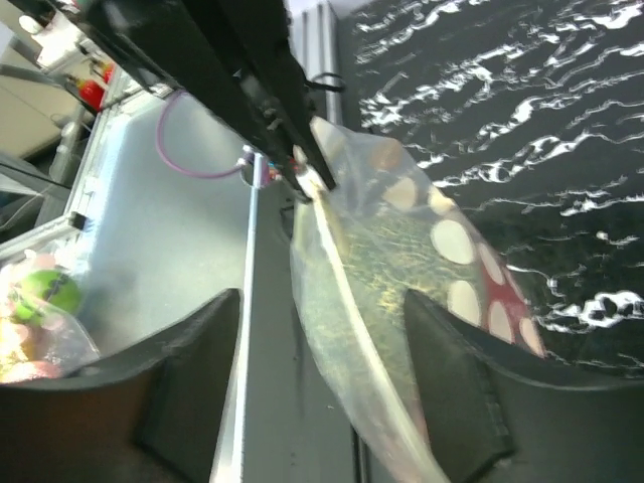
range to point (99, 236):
27 in
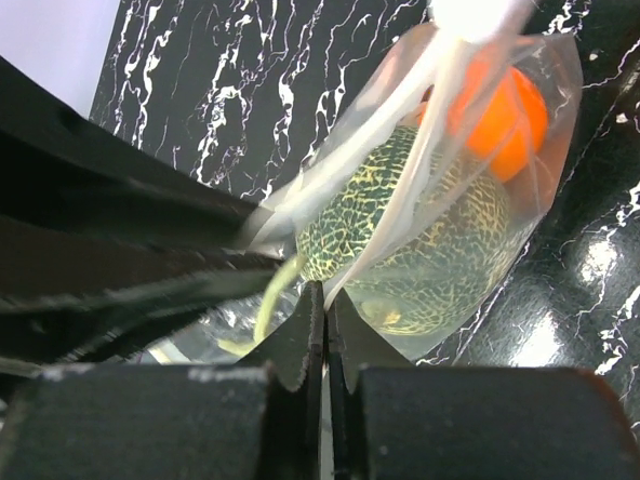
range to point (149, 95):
21 in
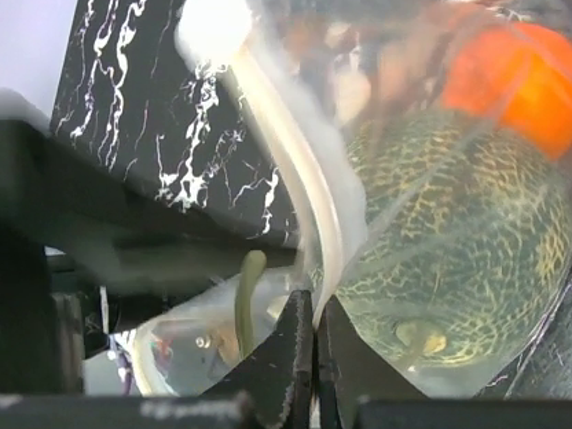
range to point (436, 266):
7 in
